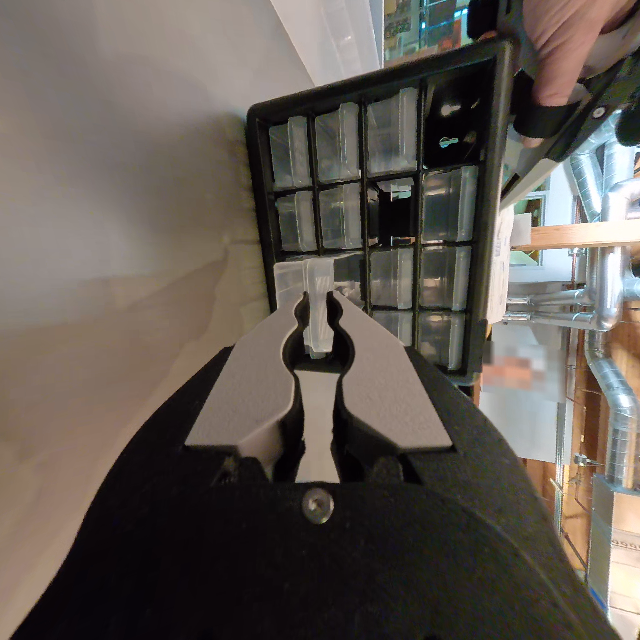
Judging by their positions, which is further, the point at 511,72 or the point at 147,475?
the point at 511,72

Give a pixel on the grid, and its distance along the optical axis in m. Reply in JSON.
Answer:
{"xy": [450, 121], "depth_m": 0.222}

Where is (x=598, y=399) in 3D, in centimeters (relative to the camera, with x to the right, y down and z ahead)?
(330.8, 94.8, 319.0)

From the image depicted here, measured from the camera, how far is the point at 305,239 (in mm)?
267

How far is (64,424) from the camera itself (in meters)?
0.13

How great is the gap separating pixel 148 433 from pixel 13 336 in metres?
0.10

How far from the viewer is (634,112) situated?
4.412 ft

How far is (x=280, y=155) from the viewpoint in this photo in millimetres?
257

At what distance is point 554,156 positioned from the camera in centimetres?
22.0

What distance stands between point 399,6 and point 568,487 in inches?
289.93

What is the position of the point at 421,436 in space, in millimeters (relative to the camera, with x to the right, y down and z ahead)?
(25, 29, 66)

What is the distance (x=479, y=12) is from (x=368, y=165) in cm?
12.9

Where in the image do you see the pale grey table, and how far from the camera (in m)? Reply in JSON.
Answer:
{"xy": [121, 207], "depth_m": 0.149}

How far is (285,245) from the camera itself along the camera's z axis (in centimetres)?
28.4

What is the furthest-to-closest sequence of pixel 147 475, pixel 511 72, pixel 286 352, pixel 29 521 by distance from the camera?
1. pixel 511 72
2. pixel 29 521
3. pixel 286 352
4. pixel 147 475

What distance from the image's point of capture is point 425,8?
401.8 centimetres

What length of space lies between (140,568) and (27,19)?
201mm

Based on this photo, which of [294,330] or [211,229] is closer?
[294,330]

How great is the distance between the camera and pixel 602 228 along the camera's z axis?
2275 millimetres
